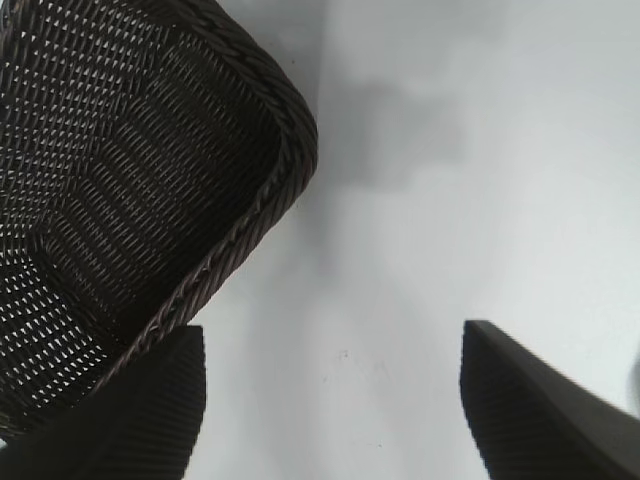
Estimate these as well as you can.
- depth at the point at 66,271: 372mm
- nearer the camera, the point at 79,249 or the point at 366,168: the point at 366,168
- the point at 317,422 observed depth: 327mm
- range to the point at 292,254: 328mm
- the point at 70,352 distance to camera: 364mm
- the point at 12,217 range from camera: 345mm
